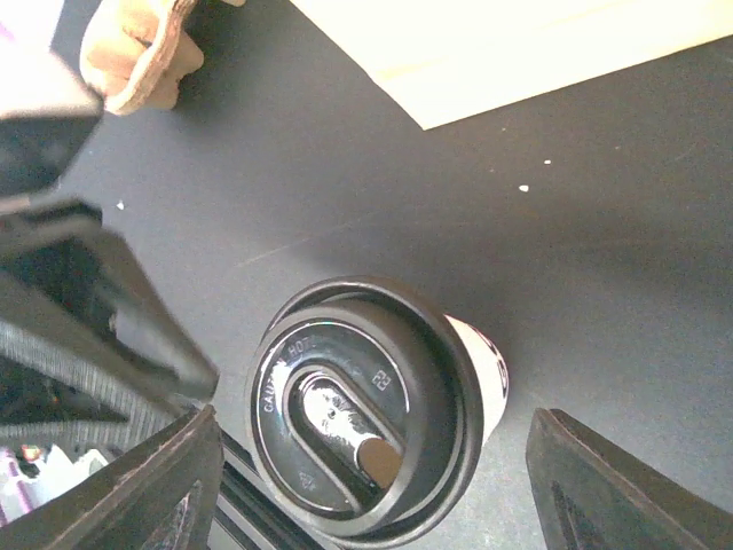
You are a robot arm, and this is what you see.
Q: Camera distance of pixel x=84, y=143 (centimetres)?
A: The depth is 15.0 cm.
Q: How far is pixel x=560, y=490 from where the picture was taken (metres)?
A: I'd estimate 0.083 m.
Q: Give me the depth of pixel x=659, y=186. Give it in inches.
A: Around 8.2 in.
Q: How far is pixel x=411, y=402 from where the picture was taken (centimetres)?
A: Its depth is about 12.9 cm.
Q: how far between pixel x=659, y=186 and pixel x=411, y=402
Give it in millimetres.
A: It comes to 167 mm.
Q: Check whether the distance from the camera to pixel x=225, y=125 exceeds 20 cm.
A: yes
